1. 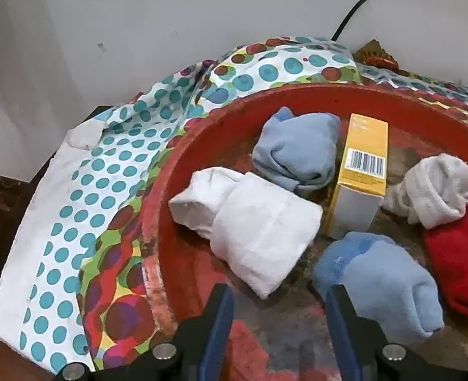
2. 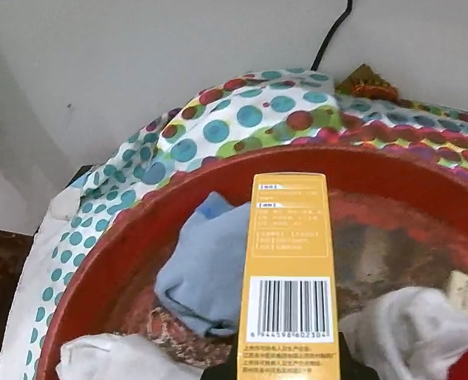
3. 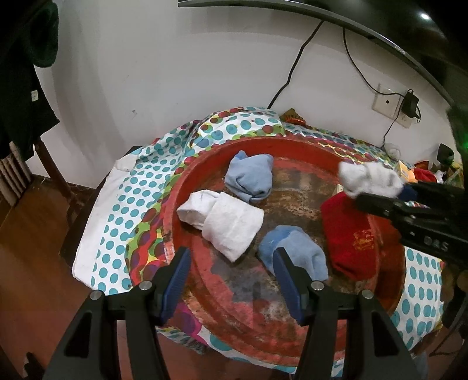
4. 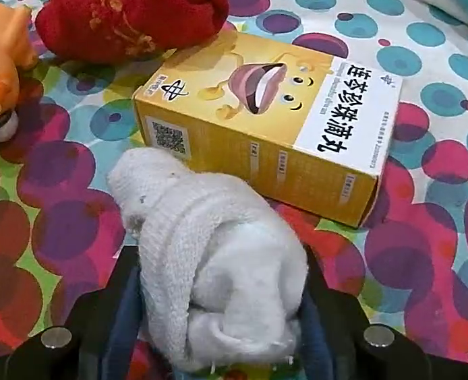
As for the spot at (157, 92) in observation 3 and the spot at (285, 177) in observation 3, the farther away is the spot at (157, 92) in observation 3.
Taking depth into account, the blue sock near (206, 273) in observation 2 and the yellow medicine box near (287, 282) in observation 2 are 7 cm apart.
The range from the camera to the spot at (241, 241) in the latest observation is 9 cm.
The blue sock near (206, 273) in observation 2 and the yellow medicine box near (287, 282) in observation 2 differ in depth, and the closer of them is the yellow medicine box.
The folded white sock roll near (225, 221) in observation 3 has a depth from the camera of 17 cm.
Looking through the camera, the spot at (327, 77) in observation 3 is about 33 cm away.
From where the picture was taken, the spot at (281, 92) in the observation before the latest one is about 39 cm away.
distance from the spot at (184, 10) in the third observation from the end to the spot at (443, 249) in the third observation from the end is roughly 40 cm
